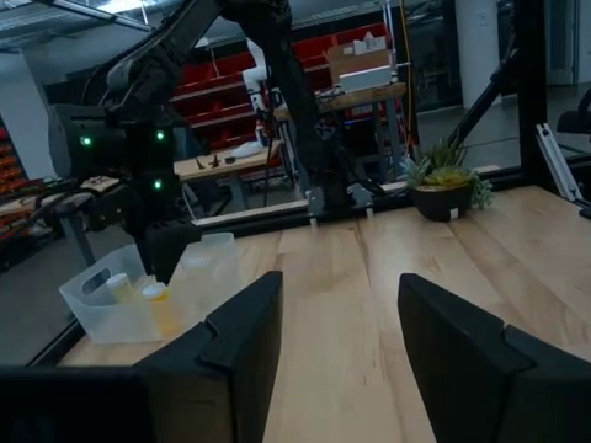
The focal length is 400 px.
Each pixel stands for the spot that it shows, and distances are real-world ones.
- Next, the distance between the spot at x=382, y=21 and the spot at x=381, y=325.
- around 408 cm
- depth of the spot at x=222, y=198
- around 317 cm
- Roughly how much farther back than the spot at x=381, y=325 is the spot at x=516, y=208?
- around 22 cm
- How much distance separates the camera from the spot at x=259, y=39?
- around 63 cm
